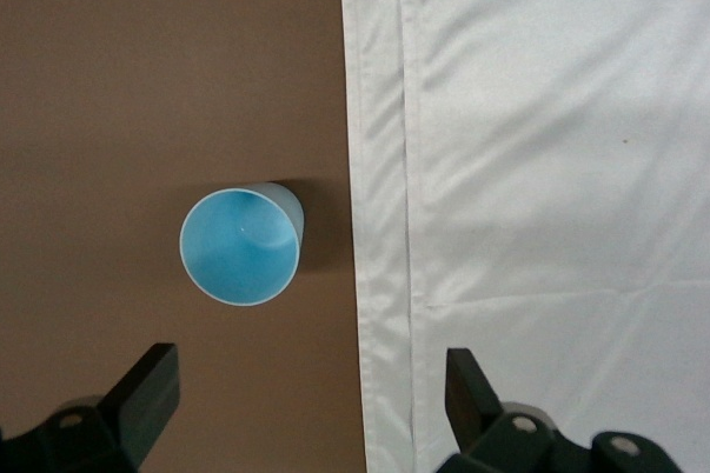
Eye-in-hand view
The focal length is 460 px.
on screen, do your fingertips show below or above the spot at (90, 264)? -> below
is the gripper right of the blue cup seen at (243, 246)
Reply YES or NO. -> YES
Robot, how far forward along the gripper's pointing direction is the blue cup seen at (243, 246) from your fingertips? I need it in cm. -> 19.5 cm
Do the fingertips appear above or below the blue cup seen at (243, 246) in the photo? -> below
